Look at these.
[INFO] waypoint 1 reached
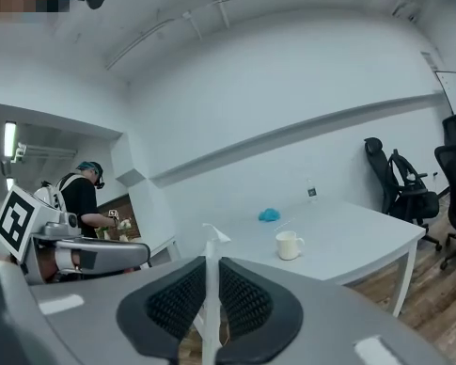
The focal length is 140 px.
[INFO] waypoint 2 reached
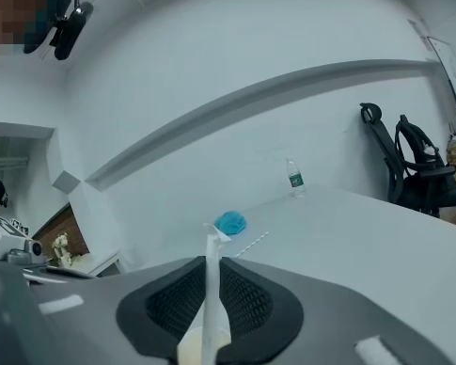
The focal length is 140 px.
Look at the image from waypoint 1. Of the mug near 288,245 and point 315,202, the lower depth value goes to the mug near 288,245.
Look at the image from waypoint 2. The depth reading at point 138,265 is 1.19 m.
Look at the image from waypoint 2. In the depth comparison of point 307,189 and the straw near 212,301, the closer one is the straw near 212,301.
